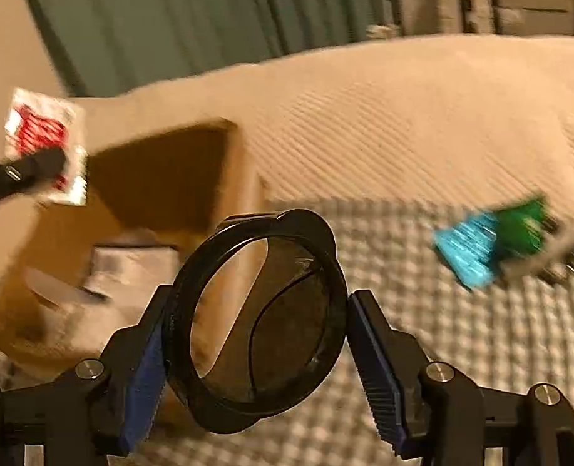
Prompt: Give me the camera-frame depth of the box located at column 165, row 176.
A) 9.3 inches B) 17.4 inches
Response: B)

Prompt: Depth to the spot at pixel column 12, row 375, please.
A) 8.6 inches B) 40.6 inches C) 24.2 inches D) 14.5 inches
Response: D)

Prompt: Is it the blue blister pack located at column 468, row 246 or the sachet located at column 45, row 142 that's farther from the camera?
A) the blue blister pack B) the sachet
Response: A)

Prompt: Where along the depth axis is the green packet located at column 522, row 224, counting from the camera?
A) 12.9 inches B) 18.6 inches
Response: A)

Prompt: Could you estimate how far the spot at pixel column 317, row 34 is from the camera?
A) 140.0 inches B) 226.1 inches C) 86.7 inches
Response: C)

